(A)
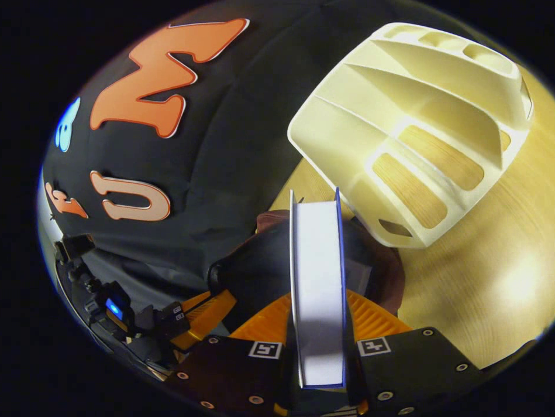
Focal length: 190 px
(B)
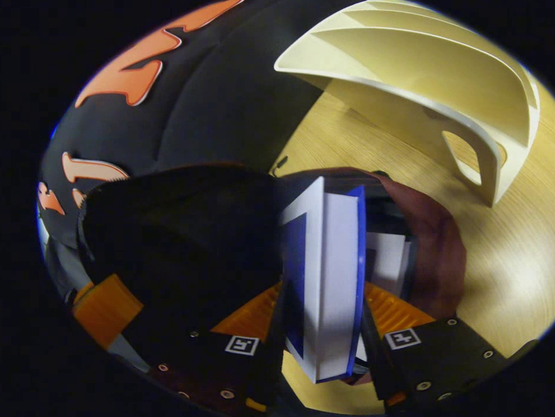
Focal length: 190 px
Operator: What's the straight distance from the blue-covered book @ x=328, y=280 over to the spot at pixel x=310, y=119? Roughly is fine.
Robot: 16 inches.
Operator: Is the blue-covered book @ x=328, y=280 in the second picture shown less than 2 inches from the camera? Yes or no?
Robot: No.
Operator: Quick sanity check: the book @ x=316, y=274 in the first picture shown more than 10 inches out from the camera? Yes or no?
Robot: No.
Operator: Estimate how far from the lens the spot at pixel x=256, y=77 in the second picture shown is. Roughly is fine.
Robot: 11 inches.
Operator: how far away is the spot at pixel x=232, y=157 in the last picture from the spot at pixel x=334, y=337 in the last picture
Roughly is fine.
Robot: 17 inches.
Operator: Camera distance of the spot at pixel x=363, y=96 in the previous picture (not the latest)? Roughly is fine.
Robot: 9 inches.
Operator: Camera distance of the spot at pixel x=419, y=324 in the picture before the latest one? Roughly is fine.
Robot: 7 inches.
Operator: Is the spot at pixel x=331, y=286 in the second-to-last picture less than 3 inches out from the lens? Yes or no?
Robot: No.
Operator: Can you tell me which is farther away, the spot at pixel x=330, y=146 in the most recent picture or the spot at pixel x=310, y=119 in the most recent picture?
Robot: The spot at pixel x=310, y=119 in the most recent picture.
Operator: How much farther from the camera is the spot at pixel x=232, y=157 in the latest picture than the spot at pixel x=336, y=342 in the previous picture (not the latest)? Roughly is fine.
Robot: 13 inches.
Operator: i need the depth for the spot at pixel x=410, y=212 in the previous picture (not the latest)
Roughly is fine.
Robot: 10 inches.
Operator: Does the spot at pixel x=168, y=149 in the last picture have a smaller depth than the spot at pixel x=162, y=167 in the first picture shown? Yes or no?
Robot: Yes.
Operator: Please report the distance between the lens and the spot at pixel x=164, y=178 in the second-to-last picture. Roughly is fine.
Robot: 17 inches.
